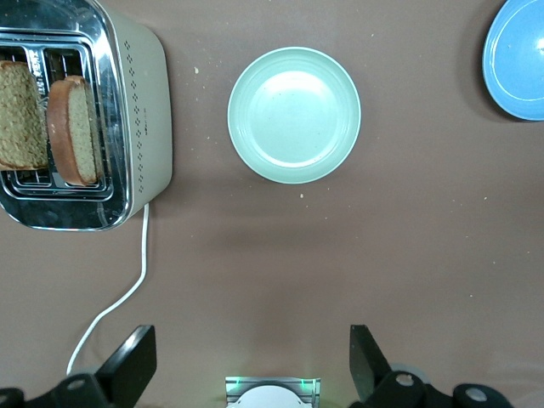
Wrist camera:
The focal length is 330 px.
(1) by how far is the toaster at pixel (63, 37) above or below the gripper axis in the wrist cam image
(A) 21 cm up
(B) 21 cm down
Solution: A
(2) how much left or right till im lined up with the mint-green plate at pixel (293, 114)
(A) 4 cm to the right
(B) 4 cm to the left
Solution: A
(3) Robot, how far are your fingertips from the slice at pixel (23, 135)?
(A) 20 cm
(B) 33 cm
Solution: B
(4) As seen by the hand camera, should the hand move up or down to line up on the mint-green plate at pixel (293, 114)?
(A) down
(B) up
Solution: B
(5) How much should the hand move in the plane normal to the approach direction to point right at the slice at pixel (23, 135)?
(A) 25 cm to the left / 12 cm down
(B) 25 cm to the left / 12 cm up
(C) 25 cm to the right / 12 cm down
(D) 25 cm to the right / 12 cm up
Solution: B
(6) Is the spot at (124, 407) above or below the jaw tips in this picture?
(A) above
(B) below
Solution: B
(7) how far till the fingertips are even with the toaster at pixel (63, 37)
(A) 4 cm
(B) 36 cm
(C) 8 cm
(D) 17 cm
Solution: D
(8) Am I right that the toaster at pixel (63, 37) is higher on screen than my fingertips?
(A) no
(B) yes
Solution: B
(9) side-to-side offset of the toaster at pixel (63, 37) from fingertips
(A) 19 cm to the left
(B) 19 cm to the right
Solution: A
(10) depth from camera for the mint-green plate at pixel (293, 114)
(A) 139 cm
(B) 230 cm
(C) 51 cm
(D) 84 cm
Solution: C
